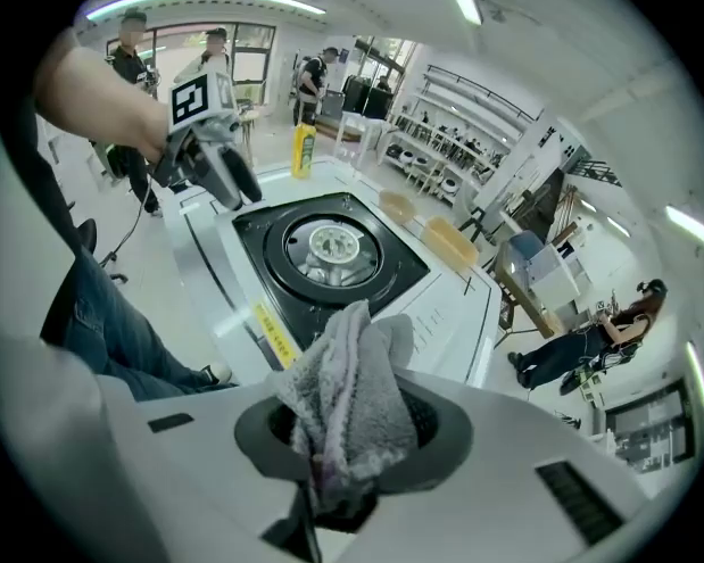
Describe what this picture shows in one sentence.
A fisheye view from a gripper holding a cloth in front of a table with a black square appliance resembling a gas stove, in a bright room where several people stand in the background.
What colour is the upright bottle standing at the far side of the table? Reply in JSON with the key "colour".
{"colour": "yellow"}
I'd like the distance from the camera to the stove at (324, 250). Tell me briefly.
In camera coordinates, the stove at (324, 250) has a depth of 0.23m.
